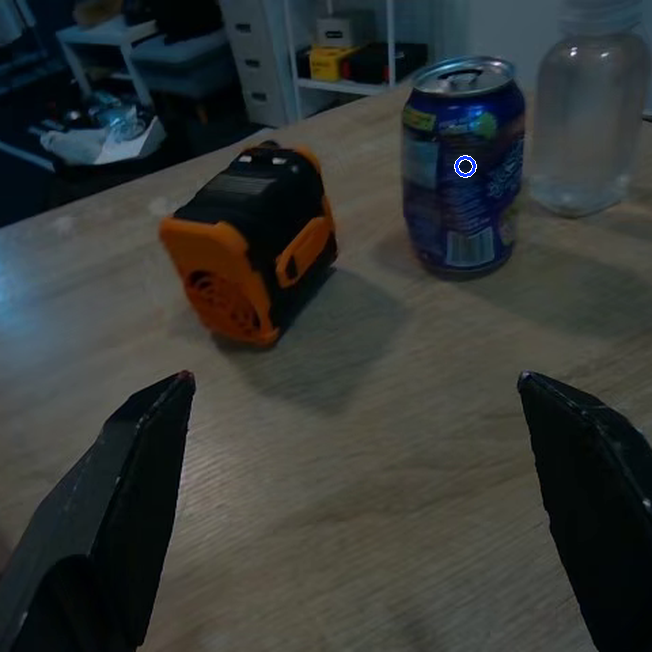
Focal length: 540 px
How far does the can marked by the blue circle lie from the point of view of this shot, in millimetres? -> I'd say 251 mm.
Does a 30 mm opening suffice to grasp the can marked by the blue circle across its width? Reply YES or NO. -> NO
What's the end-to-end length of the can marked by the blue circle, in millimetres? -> I'd guess 110 mm.
